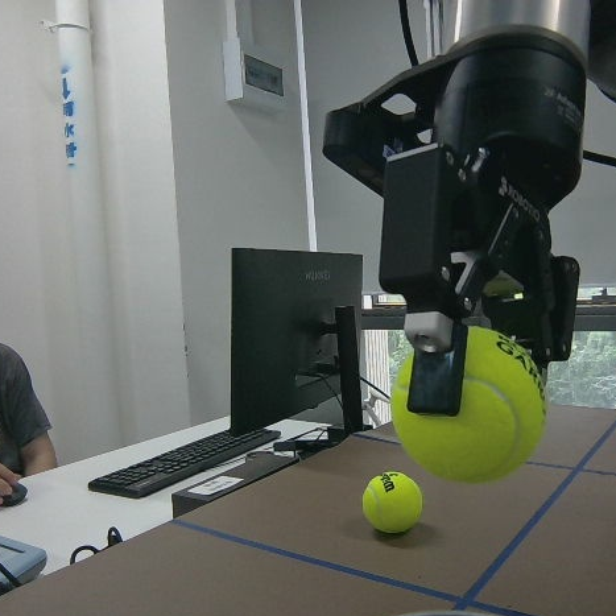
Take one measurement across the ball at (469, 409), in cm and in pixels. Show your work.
True size ≈ 7.7 cm
Edges: (401, 442), (540, 375)
Size in pixels = √((540 - 401)² + (442 - 375)²) = 154 px
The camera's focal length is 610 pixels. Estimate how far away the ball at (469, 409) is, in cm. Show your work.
Depth = focal length × true size / size in pixels = 610 × 7.7 / 154 = 30.5 cm
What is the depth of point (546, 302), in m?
0.34
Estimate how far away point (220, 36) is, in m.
2.46
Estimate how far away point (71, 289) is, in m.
2.45
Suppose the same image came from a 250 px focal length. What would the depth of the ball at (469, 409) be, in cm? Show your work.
Depth = focal length × true size / size in pixels = 250 × 7.7 / 154 = 12.5 cm
